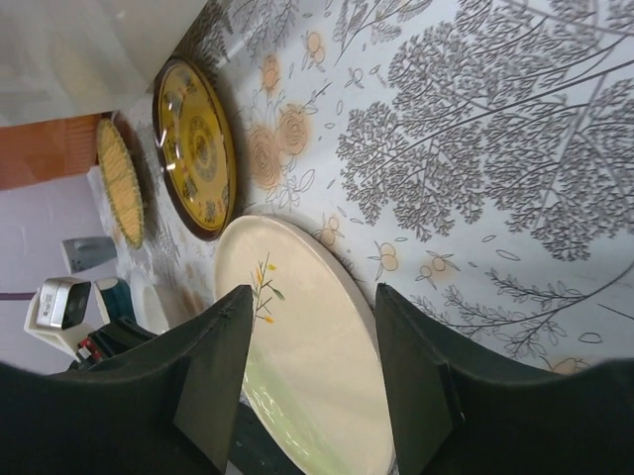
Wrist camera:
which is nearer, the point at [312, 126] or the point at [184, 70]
point at [312, 126]
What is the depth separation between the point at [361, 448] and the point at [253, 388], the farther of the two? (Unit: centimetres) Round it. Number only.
13
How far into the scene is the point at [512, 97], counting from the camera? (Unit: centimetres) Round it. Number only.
13
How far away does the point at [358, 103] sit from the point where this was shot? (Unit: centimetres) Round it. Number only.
19
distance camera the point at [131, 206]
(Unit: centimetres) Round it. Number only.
56
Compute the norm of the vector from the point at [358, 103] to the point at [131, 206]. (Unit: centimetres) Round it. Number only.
47
